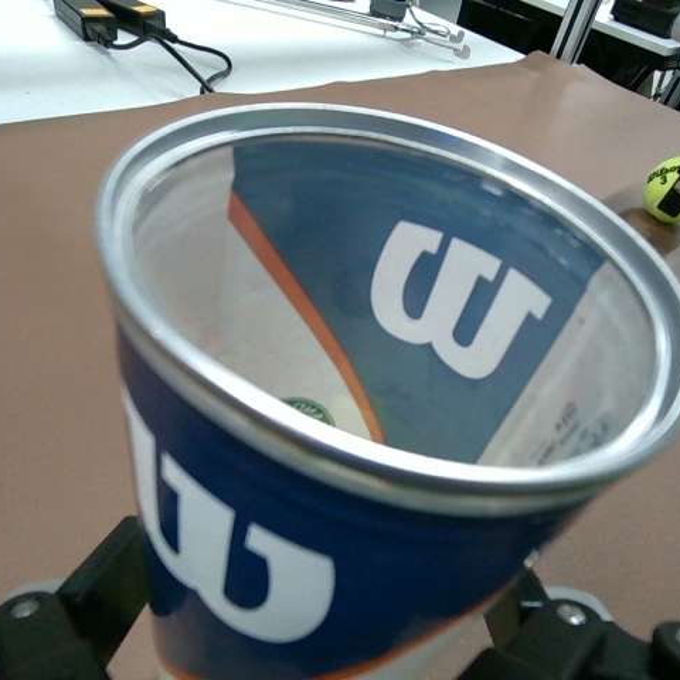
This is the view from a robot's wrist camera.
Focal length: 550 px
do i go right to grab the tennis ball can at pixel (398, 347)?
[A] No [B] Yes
B
